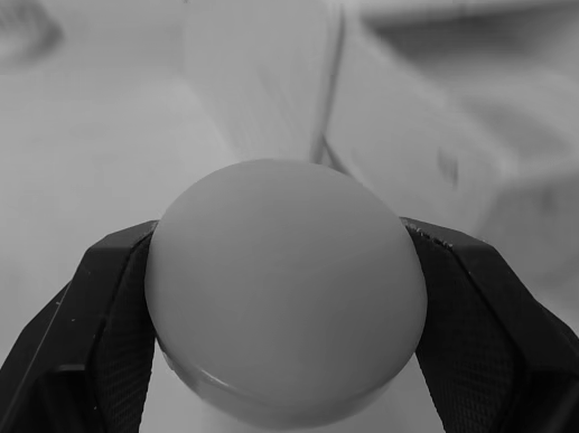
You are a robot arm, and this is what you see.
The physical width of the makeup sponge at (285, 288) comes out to 2.1 in.
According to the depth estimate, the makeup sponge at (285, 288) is 3.1 in from the camera.
